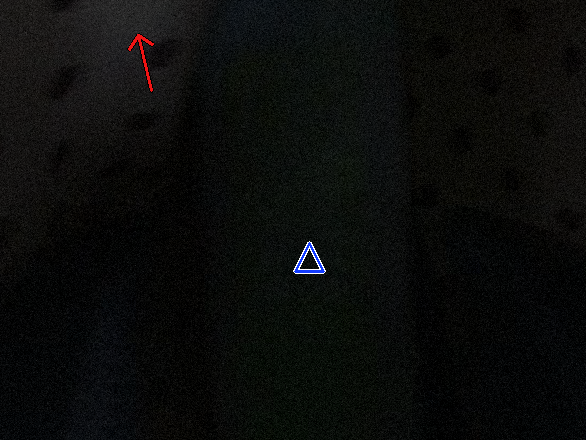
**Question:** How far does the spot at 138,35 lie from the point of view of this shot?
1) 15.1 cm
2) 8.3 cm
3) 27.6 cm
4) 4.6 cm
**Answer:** 2) 8.3 cm

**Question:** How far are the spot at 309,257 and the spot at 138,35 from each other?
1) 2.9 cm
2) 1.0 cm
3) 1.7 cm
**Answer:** 1) 2.9 cm

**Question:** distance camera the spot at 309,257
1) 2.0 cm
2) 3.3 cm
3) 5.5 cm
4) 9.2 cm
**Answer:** 4) 9.2 cm

